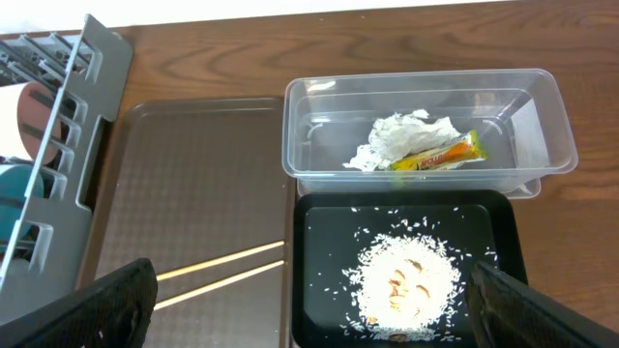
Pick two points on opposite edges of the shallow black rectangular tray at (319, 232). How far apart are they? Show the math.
Actual size ≈ 27.3 cm
Opposite edges: (293, 269), (524, 269)
Size in pixels = 524 - 293 = 231 px
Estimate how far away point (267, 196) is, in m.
0.455
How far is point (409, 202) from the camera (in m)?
0.425
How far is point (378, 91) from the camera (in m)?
0.413
